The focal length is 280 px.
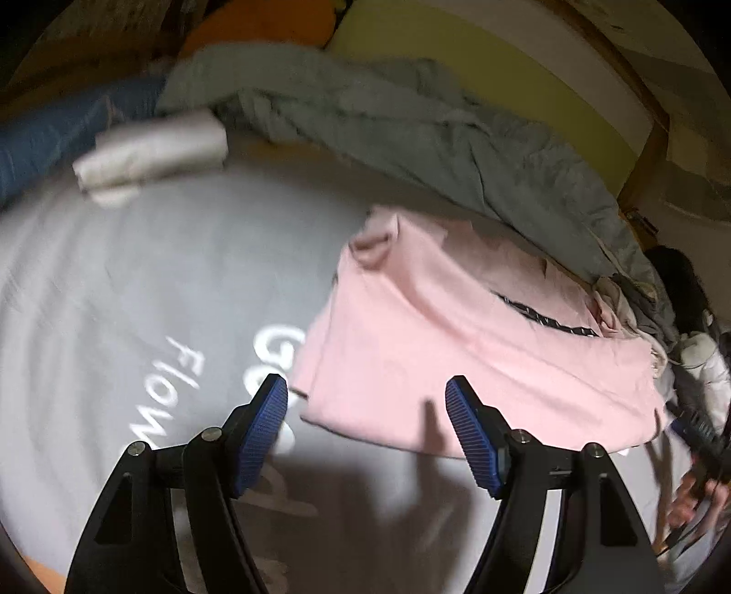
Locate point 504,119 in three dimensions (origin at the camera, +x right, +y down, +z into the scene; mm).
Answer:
(443, -588, 660)

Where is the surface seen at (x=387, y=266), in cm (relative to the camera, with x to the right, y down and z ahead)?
(1.6, -2.6, 18.7)

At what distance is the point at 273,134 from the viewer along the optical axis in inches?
14.55

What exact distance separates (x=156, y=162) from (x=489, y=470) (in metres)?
0.322

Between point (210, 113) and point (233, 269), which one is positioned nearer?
point (233, 269)

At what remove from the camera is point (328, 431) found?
0.399 ft

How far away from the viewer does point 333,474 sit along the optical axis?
0.107 m

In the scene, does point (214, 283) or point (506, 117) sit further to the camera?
point (506, 117)

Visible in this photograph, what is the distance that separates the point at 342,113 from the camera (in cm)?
44.1

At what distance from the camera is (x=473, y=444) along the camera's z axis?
0.269 ft

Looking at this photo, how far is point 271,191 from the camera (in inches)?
10.30

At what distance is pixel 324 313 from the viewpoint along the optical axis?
0.553ft

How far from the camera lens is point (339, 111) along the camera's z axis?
438 mm

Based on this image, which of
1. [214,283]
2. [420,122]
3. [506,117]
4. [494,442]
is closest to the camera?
[494,442]

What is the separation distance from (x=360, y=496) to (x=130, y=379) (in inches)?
4.73

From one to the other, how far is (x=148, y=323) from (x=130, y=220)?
11.4 centimetres

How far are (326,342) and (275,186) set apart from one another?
0.678ft

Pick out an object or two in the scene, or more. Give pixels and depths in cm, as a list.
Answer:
- pink shirt (456,347): 17.2 cm
- green-grey blanket (411,119): 46.0 cm
- grey sheet (150,274): 14.0 cm
